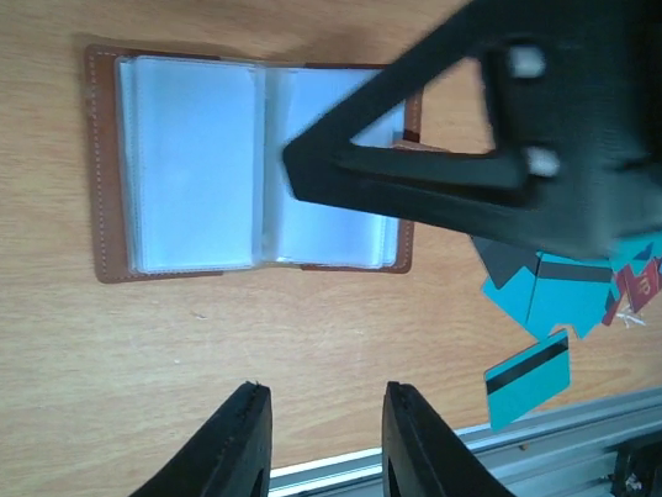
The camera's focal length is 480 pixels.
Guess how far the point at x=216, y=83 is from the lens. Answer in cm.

21.1

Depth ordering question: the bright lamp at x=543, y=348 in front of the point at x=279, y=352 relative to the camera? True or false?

no bright lamp visible

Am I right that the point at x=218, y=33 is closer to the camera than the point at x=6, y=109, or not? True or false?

false

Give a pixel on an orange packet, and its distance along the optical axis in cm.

orange packet not visible

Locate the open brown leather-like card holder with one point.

x=199, y=168

